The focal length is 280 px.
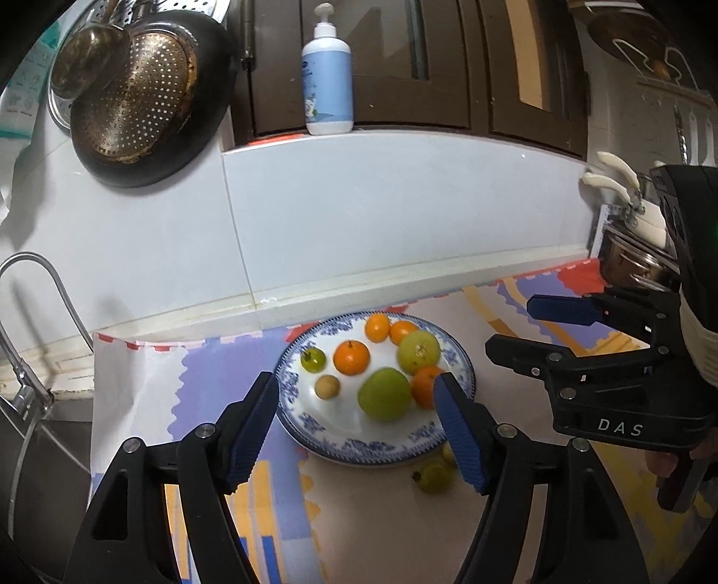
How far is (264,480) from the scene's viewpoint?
7.90 inches

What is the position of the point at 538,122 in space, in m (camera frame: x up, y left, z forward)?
(0.365, -0.365, 0.371)

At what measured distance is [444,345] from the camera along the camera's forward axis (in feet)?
1.057

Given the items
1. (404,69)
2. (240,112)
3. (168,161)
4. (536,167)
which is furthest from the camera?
(536,167)

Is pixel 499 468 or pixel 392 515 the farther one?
pixel 392 515

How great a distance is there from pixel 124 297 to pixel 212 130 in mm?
266

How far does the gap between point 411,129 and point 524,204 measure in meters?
0.231

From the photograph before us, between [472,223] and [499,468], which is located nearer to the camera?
[499,468]

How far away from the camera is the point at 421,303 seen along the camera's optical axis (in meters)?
0.402

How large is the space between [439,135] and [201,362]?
1.443ft

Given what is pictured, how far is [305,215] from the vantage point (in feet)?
1.054

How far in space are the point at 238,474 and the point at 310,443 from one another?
174 mm

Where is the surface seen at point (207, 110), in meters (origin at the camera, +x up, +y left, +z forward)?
(0.202, 0.153, 0.202)

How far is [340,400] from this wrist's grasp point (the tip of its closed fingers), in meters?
0.159

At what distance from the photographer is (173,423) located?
246mm

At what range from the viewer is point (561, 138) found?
0.397 meters

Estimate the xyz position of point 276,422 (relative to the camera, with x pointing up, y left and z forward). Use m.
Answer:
(-0.119, 0.081, 0.255)

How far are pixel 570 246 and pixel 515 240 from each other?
0.673 feet

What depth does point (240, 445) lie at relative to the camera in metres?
0.070

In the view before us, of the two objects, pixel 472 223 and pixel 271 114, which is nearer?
pixel 271 114

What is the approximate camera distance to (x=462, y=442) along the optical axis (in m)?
0.076

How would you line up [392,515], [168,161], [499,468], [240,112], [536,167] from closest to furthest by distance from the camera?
[499,468] < [392,515] < [168,161] < [240,112] < [536,167]

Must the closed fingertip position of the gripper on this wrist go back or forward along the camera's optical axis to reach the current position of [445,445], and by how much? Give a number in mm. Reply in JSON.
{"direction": "forward", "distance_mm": 77}

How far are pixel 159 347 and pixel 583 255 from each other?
2.793 ft

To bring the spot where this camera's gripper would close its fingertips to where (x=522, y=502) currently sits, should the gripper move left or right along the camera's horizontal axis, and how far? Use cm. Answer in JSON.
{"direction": "right", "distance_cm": 3.9}

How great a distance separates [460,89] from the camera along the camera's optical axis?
323 millimetres

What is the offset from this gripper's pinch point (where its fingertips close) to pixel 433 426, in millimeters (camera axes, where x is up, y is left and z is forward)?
(-78, -72, 101)
